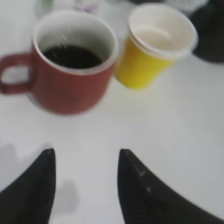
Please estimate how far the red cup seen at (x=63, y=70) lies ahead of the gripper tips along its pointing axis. 7.8 cm ahead.
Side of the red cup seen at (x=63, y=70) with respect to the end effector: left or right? Left, judging by the image.
